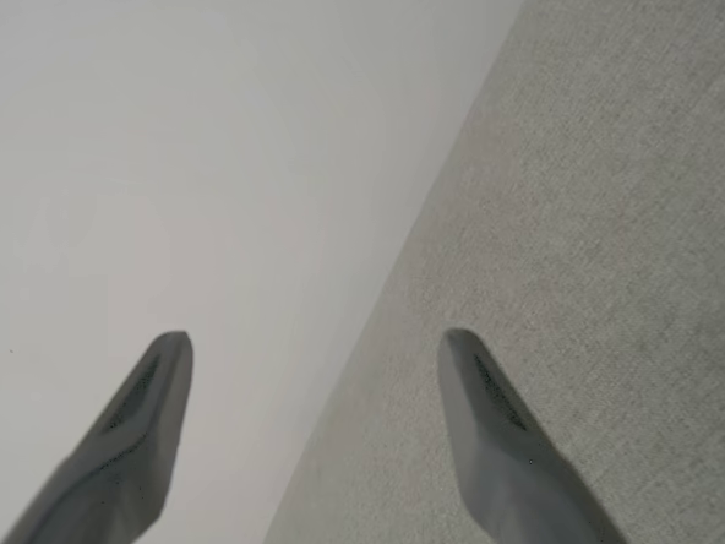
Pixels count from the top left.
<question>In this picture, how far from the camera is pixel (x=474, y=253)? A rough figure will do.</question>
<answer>33 centimetres</answer>
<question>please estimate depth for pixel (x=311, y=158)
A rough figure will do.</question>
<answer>56 centimetres</answer>
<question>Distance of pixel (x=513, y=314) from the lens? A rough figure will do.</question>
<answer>27 centimetres</answer>
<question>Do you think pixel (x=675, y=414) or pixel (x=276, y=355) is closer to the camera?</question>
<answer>pixel (x=675, y=414)</answer>
